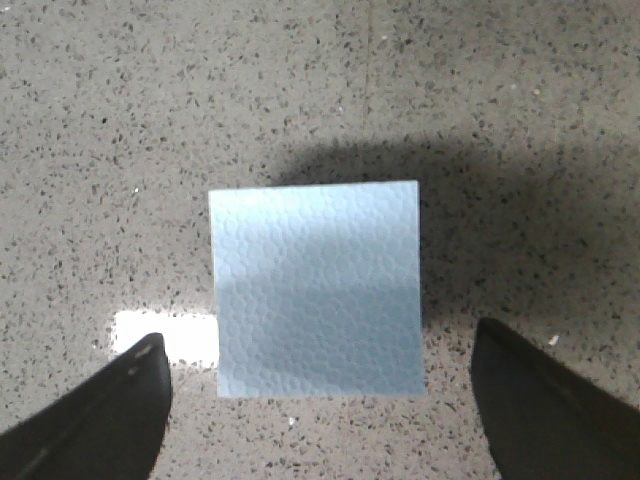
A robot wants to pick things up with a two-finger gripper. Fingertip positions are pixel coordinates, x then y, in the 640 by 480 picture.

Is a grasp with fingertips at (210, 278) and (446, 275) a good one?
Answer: Yes

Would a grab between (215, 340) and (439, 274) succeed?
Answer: Yes

